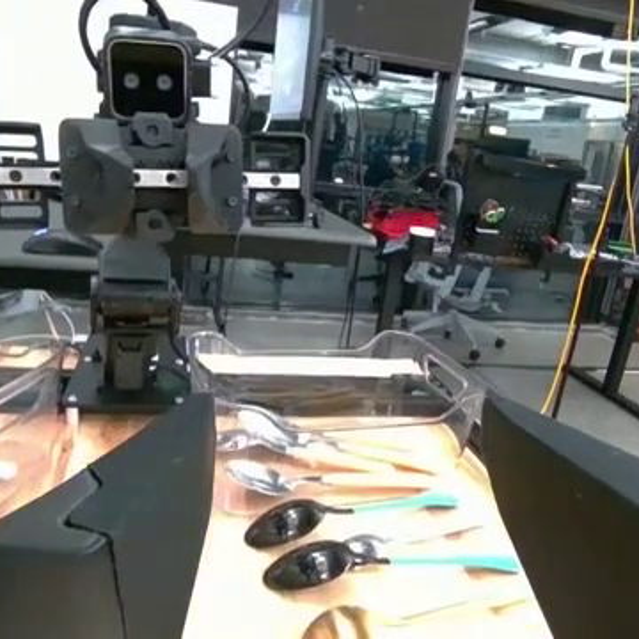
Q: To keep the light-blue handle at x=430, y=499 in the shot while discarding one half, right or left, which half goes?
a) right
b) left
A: b
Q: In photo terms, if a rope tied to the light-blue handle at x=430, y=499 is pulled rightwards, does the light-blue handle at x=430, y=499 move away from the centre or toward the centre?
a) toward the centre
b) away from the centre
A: b
